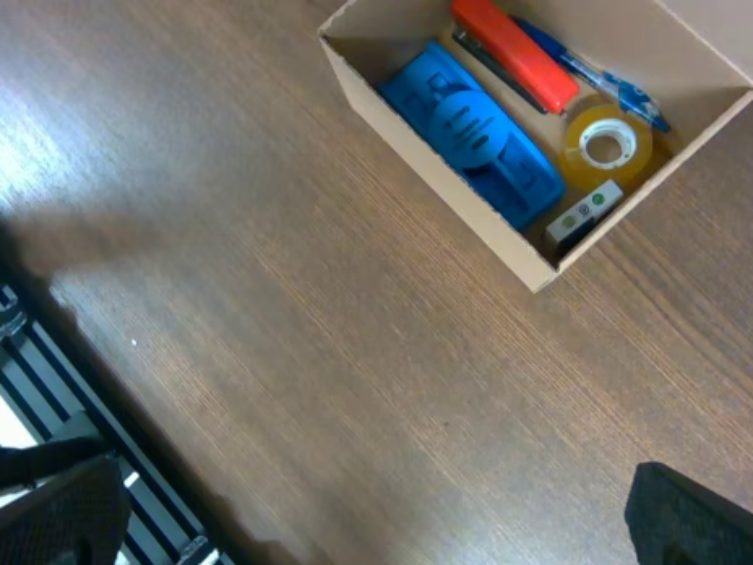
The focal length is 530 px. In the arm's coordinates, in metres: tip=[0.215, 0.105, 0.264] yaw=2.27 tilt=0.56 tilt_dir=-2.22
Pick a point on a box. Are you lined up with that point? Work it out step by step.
Box: pixel (706, 51)
Where the gripper would land: (433, 386)
Gap right in the image ≈ 0.142 m
Gap up in the image ≈ 0.177 m
Image right, in the arm's axes = (cos(yaw), sin(yaw)) = (cos(2.27), sin(2.27)) = (-0.644, 0.765)
Image up, in the arm's axes = (-sin(yaw), cos(yaw)) = (-0.765, -0.644)
Move = gap right × image right + gap up × image up = 0.142 × (-0.644, 0.765) + 0.177 × (-0.765, -0.644) = (-0.227, -0.005) m
Target = tip + move = (0.215, 0.105) + (-0.227, -0.005) = (-0.012, 0.100) m
Length of the move = √((-0.227)² + (-0.005)²) = 0.227 m
Lined up (within 0.02 m)? 0.227 ≥ 0.02, so no
